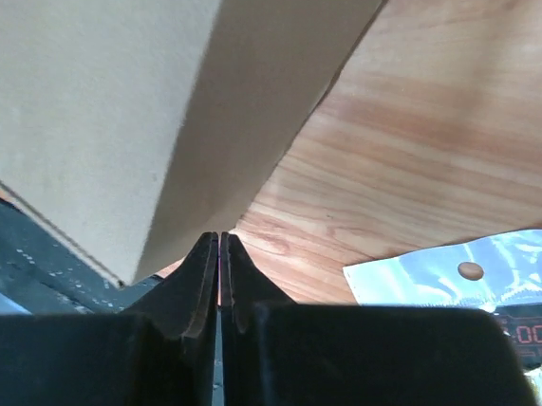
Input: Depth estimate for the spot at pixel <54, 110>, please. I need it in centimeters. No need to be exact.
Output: Roughly 11 centimeters from the viewpoint.
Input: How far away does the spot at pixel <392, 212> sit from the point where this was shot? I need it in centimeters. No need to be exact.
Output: About 15 centimeters from the camera.
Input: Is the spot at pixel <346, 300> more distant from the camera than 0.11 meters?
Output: yep
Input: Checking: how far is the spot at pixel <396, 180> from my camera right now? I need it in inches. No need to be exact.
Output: Around 6 inches.
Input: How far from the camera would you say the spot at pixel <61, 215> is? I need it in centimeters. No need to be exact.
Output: I'd say 14 centimeters.
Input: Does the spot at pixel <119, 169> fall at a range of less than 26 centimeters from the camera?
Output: yep
